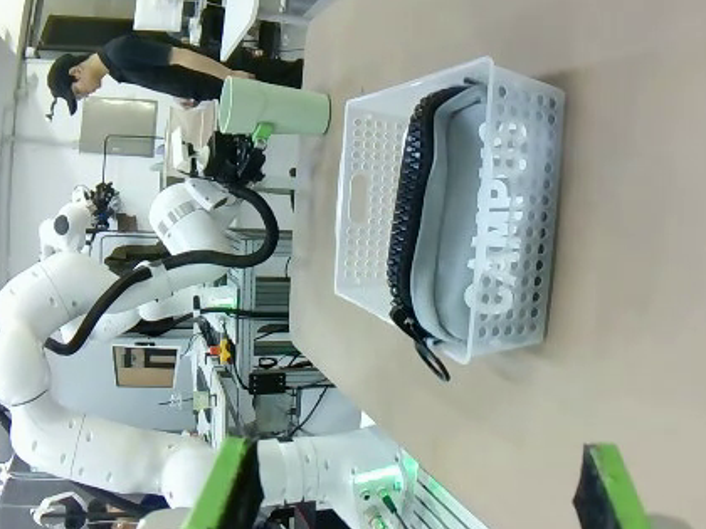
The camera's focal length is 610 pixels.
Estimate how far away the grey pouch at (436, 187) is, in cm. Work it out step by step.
Real span ≈ 20.2 cm
Endpoints: (423, 360), (444, 90)
Span in pixels = √((444 − 423)² + (360 − 90)²) = 271 px
Depth = focal length × real span ÷ span in pixels = 610 × 20.2 ÷ 271 = 45.5 cm
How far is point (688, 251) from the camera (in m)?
0.326
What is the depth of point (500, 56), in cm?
50.4
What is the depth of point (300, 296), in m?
1.064
